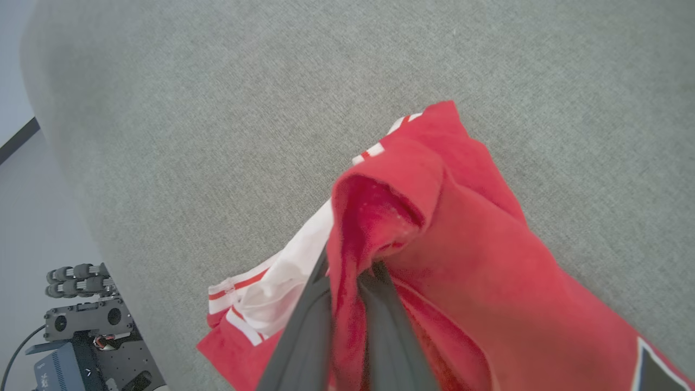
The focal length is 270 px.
Q1. distance camera pixel (x=297, y=30)
[cm] Leave out the unit.
A1. 18.9

Q2. Which object has the greater depth, pixel (x=84, y=20) or pixel (x=251, y=358)?
A2. pixel (x=84, y=20)

Q3. From where the camera sits, does pixel (x=585, y=55) lie nearer than pixel (x=613, y=195)?
A3. Nope.

Q4. Compute the norm of the vector from pixel (x=585, y=55) to pixel (x=619, y=287). [cm] Leave out the unit.
A4. 13.7

Q5. What depth would a depth sensor at the camera report for pixel (x=233, y=209)? [cm] Leave out the unit.
A5. 16.8

Q6. How far back from the lens is pixel (x=619, y=287)? [cm] Leave out the unit.
A6. 12.5

